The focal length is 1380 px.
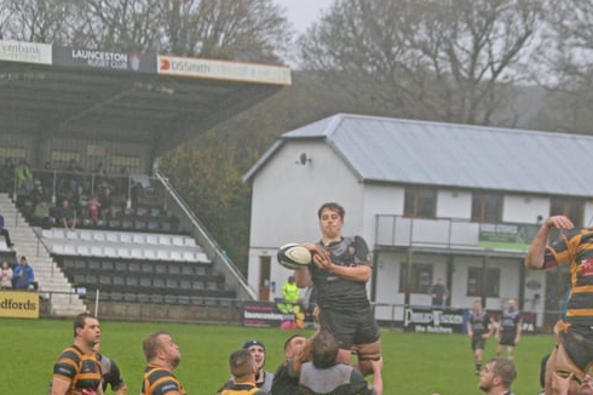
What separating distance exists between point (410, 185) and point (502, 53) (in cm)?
1712

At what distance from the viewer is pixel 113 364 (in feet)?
42.3

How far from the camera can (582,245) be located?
10.7 meters

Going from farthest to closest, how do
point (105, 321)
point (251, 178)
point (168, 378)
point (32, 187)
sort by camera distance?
point (251, 178), point (32, 187), point (105, 321), point (168, 378)

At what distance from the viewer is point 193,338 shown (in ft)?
119

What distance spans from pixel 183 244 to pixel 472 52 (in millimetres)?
23817

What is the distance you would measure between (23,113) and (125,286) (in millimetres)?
10600

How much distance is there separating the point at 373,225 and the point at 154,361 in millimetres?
44033

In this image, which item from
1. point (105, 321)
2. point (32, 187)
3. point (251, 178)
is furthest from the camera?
point (251, 178)

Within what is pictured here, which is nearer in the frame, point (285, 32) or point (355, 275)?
point (355, 275)

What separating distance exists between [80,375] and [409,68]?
195 ft

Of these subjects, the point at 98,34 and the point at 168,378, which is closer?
the point at 168,378

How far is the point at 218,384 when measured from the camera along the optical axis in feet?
81.0

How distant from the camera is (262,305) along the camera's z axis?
45.7m

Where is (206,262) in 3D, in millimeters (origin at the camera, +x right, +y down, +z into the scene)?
(-3334, 2394, 51146)

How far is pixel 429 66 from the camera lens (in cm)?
7047

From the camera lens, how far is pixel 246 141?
233 ft

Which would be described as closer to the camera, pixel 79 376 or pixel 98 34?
pixel 79 376

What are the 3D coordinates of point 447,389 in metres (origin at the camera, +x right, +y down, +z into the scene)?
(2.87, 3.65, 26.30)

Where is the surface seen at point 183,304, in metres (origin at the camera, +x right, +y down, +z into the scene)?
(-3.77, 3.57, 46.04)

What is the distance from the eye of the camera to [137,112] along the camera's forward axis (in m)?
54.5

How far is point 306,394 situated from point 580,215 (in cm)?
4854

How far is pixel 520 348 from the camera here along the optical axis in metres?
40.4
